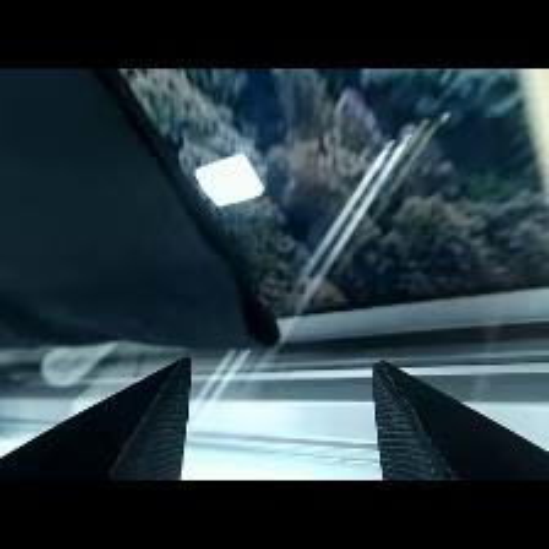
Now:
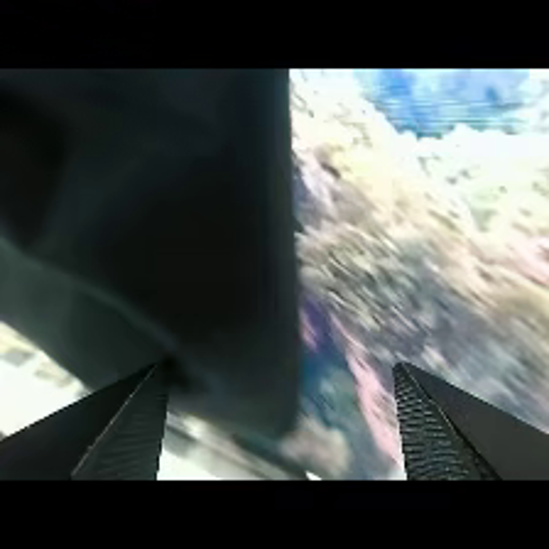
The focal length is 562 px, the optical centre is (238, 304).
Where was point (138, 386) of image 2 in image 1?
on the gripper
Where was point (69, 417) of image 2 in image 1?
on the gripper
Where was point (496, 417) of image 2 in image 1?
on the gripper
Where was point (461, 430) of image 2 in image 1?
on the gripper
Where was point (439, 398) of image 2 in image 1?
on the gripper
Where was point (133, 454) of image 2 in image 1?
on the gripper
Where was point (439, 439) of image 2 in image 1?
on the gripper
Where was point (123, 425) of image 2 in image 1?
on the gripper
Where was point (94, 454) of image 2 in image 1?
on the gripper
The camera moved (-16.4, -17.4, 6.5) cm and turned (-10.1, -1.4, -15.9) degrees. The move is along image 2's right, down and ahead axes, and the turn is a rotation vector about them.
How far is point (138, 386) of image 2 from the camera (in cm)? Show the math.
Same point in image 1: it moves with the camera, so can't triangulate
Depth ≈ 15.4 cm
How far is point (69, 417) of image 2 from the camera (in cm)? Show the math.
Same point in image 1: it moves with the camera, so can't triangulate
Depth ≈ 12.8 cm
